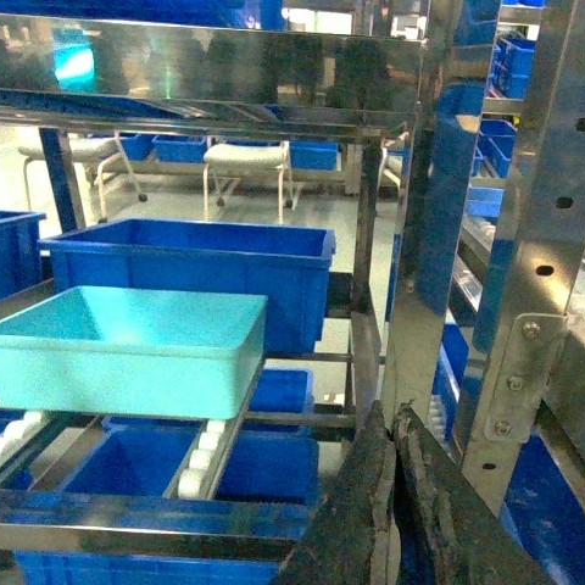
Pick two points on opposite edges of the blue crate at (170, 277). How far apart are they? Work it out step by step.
True span ≈ 46.4 cm
Edges: (53, 267), (326, 292)
Apparent span = √((326 − 53)² + (292 − 267)²) = 274 px
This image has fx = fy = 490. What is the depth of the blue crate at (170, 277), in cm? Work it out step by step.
Distance from the camera = focal length × true span ÷ apparent span = 490 × 46.4 ÷ 274 = 83.0 cm
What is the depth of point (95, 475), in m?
0.898
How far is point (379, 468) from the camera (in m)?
0.078
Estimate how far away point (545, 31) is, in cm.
29.2
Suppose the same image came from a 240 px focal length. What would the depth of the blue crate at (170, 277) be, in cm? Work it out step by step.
Distance from the camera = focal length × true span ÷ apparent span = 240 × 46.4 ÷ 274 = 40.6 cm
